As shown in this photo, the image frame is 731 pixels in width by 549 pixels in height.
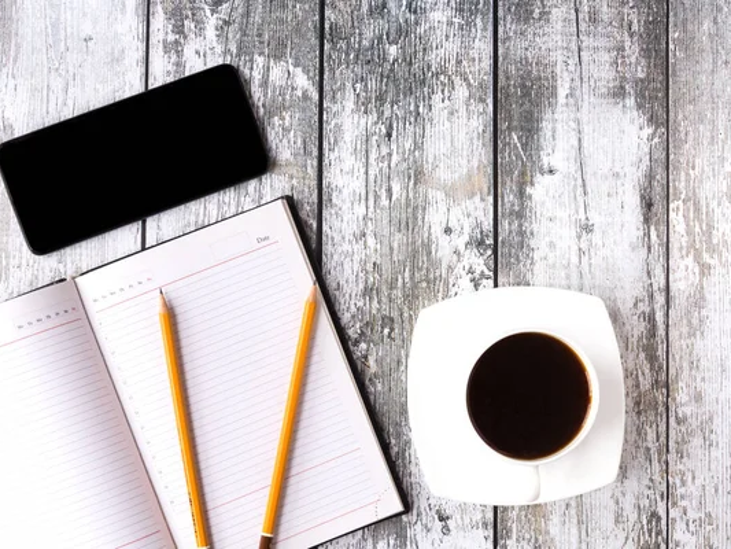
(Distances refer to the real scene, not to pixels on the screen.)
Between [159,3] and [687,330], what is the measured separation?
0.57 meters

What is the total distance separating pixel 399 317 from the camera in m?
0.69

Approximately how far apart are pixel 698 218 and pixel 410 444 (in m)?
0.33

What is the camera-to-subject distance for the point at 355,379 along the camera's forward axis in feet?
2.25

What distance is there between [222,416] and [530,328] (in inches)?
11.2

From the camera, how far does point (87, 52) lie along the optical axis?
71 centimetres

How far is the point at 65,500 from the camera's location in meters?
0.67

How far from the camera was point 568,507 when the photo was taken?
2.25 ft

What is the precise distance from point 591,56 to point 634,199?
0.44 ft

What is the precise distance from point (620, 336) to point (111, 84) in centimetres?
52

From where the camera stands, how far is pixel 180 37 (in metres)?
0.71

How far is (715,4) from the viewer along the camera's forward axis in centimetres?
71

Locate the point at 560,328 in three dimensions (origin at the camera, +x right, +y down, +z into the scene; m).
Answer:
(0.15, 0.04, 0.60)

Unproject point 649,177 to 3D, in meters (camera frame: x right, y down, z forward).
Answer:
(0.26, -0.09, 0.70)

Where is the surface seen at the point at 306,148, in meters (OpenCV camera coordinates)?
(-0.05, -0.11, 0.70)

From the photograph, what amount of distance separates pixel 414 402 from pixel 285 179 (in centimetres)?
24

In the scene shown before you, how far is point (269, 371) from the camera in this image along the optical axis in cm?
68

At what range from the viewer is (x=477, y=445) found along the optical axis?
58 cm
